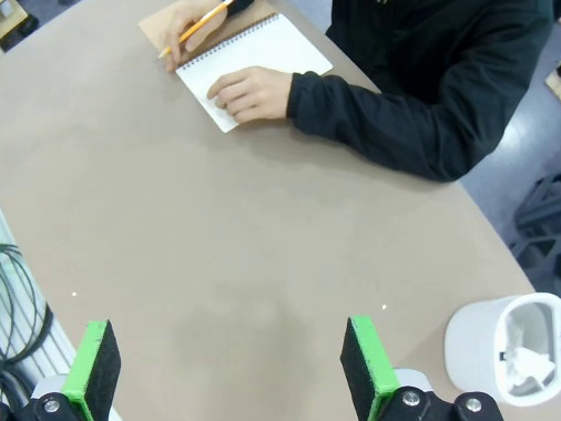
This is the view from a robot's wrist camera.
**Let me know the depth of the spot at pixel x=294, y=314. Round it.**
Close to 0.51 meters.

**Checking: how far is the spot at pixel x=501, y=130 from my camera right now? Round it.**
Its depth is about 0.51 meters.

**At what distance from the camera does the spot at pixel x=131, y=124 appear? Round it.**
That's 0.57 meters.

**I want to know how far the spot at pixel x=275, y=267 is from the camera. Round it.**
0.53 meters or so.

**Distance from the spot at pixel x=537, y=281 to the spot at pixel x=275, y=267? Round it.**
Best guess: 1.03 meters.

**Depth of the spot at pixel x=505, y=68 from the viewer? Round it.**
Looks like 0.48 meters.

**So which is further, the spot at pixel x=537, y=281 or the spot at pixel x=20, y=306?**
The spot at pixel x=537, y=281 is the farther one.

